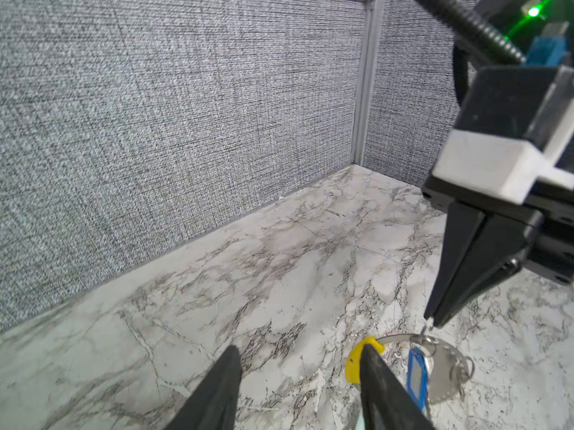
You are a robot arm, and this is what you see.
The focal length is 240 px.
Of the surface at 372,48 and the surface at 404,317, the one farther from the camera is the surface at 372,48.
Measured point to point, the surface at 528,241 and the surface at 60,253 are 630 mm apart.
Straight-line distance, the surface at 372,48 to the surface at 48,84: 775 mm.
